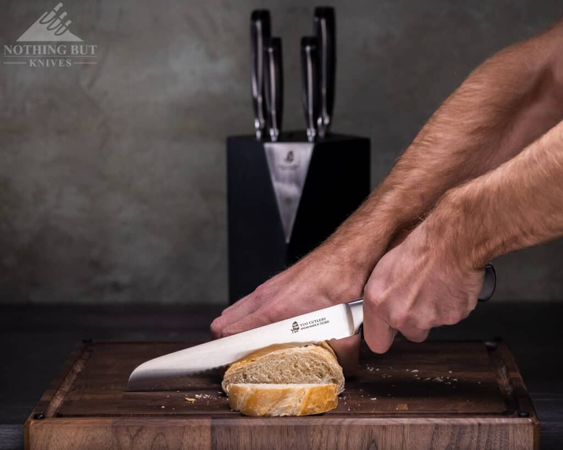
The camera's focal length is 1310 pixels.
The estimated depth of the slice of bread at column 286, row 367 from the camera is 120.5 cm.
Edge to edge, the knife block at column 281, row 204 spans 15.9 cm.
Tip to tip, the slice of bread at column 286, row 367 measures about 10.5 cm.
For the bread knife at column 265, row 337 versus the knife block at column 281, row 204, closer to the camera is the bread knife.
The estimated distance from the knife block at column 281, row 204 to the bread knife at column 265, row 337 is 30.6 cm.
